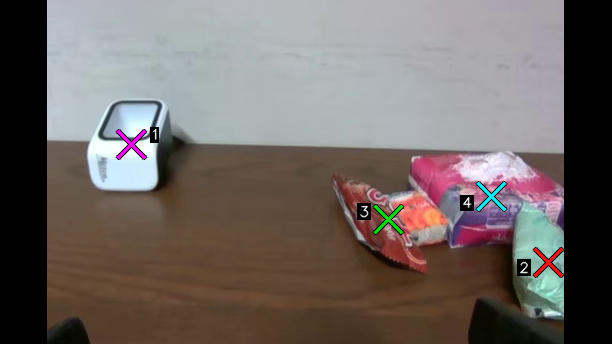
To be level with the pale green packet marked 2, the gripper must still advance 18.1 centimetres.
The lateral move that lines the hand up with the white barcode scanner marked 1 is 16.7 centimetres left.
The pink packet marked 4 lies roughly 35.5 centimetres from the fingertips.
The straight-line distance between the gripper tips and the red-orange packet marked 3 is 29.6 centimetres.
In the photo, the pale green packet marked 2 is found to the right of the gripper.
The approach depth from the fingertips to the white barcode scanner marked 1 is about 37.2 centimetres.
